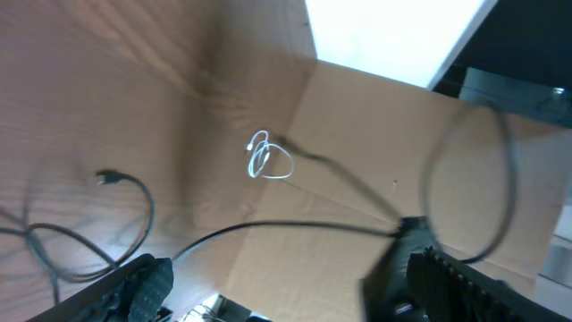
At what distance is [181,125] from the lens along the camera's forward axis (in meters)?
0.423

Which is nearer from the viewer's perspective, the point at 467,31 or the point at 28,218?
the point at 28,218

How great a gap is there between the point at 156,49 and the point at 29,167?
0.566ft

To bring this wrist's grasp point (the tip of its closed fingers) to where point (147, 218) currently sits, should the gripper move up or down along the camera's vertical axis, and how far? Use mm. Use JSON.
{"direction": "down", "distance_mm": 50}

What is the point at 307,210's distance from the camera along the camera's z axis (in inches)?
35.60

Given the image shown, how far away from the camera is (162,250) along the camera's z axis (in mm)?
496

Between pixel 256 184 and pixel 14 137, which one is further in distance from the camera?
pixel 256 184

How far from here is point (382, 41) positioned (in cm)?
74.6

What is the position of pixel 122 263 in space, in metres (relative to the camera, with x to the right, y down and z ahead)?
(-0.234, 0.144, 0.408)

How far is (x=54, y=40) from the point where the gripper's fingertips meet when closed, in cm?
26.5

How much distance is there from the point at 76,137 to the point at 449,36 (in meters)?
0.718

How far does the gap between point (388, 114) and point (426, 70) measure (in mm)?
162

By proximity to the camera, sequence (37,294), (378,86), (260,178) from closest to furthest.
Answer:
(37,294)
(260,178)
(378,86)

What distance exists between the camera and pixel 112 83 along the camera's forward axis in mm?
292

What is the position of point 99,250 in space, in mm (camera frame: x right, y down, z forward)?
(-234, 110, 357)

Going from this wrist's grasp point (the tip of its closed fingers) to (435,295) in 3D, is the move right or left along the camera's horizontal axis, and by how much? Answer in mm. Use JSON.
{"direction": "right", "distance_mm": 45}

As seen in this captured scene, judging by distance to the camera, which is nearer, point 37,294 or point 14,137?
point 14,137

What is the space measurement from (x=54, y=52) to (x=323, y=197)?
75.9cm

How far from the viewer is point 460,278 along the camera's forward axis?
0.073 meters

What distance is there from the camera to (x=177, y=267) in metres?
0.567

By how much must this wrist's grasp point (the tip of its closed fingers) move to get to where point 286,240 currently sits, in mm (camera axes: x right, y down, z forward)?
(-4, 209, 808)

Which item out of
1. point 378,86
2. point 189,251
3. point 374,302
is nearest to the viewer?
point 374,302

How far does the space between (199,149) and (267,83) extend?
0.253 m

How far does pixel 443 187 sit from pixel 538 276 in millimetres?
318

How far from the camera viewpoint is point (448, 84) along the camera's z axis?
87.4 centimetres

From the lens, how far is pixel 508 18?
61.6 centimetres

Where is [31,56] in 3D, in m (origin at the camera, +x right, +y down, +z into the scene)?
(-0.197, -0.081, 0.221)
